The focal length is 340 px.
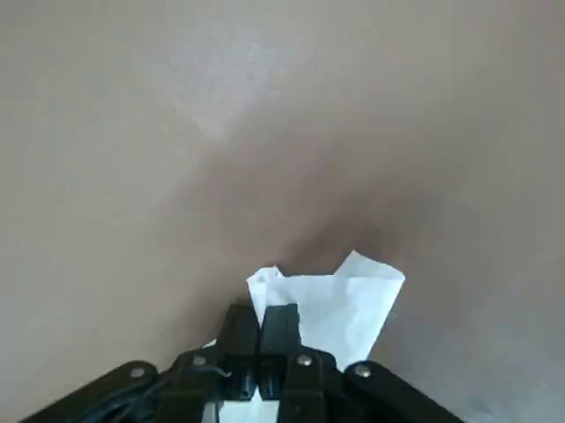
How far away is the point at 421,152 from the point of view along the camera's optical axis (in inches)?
6.57

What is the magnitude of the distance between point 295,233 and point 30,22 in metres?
0.15

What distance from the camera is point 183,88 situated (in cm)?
15.8

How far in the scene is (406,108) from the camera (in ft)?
0.53

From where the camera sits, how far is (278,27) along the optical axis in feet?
0.51

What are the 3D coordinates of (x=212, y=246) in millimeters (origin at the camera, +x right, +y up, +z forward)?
(-37, -16, 175)

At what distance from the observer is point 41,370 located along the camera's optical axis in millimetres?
188

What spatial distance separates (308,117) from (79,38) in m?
0.11

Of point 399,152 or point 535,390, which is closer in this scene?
point 399,152

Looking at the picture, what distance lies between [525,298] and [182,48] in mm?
218

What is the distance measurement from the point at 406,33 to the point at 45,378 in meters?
0.26

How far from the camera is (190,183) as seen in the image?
0.17 metres

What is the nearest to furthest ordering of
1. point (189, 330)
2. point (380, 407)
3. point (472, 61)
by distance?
point (380, 407)
point (472, 61)
point (189, 330)

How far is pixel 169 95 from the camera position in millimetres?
159

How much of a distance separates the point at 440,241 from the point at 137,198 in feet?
0.51

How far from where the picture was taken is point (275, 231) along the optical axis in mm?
174

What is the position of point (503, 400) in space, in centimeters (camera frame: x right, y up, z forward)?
(12.8, -10.9, 19.8)

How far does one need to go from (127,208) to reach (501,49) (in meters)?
0.20

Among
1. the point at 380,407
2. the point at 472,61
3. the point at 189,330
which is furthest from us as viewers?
the point at 189,330

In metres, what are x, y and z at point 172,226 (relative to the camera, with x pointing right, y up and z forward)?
(-0.057, -0.005, 0.172)

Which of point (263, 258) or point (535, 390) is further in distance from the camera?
point (535, 390)

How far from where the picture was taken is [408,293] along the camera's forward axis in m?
0.18
